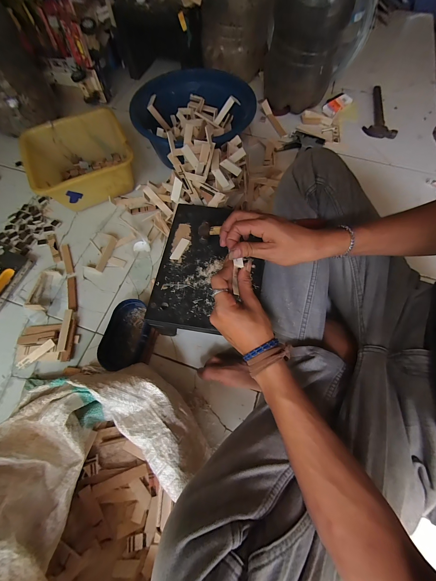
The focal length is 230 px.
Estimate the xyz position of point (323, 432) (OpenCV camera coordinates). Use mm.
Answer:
(116, 155, 251)

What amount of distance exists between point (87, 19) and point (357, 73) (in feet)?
3.162

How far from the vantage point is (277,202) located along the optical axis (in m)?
0.481

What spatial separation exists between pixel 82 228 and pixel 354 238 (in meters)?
0.685

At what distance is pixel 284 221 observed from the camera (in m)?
0.310

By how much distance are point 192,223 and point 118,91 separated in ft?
2.604

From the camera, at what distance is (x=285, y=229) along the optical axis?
30.4 centimetres

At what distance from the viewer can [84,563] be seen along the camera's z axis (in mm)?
379

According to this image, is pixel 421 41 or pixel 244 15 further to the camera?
pixel 421 41

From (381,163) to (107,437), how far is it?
3.518 feet

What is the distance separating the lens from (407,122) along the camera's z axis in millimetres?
812

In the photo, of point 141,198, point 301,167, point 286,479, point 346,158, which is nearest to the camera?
point 286,479

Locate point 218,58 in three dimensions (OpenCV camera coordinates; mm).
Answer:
(1, -827, 818)

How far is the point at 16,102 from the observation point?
67.7 cm

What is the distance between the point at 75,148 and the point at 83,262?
38.5cm

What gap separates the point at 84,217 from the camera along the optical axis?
675 mm

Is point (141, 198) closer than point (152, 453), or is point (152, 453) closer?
point (152, 453)

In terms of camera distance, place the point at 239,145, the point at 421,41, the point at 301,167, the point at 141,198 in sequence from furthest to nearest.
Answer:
the point at 421,41
the point at 141,198
the point at 239,145
the point at 301,167

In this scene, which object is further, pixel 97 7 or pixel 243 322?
pixel 97 7

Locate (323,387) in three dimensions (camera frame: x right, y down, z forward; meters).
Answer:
(0.165, 0.151, 0.357)

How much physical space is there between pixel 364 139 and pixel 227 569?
107.2 centimetres

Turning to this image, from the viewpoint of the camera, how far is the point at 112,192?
65.7cm

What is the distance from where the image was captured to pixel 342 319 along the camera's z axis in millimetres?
479
